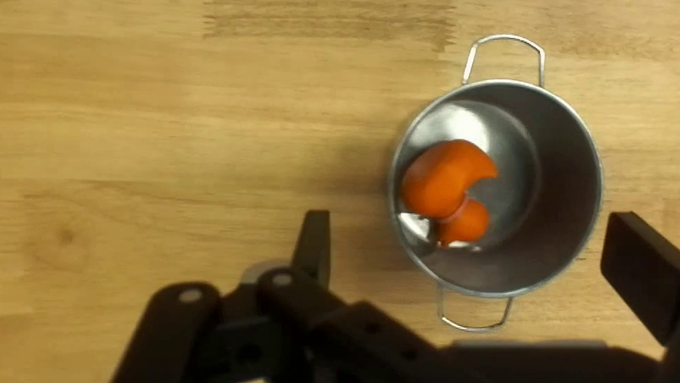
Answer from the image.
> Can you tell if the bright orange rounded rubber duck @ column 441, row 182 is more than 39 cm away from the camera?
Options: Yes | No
No
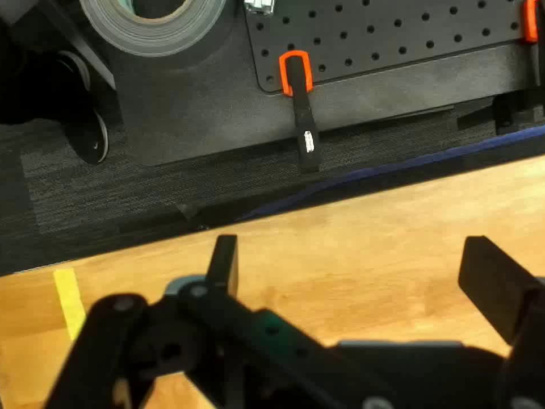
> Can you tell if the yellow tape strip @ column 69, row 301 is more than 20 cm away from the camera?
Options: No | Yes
Yes
